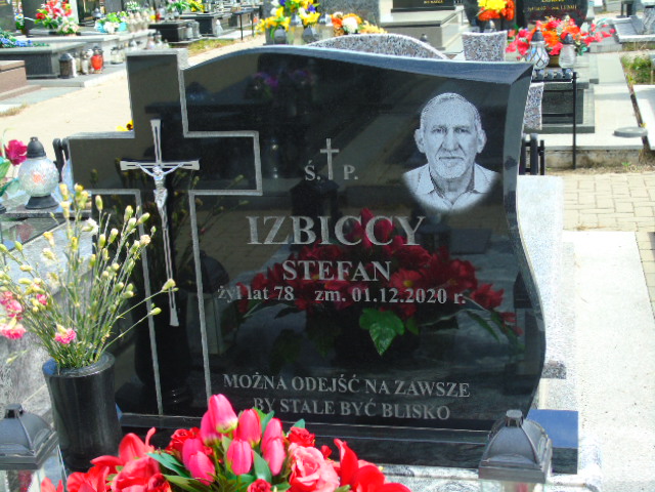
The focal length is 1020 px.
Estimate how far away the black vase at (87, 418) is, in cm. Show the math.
Opposite edges: (53, 359), (66, 469)
Real size ≈ 21.5 cm
Apparent size = √((66 − 53)² + (469 − 359)²) = 111 px
Distance from the camera = focal length × real size / apparent size = 1020 × 21.5 / 111 = 197.6 cm
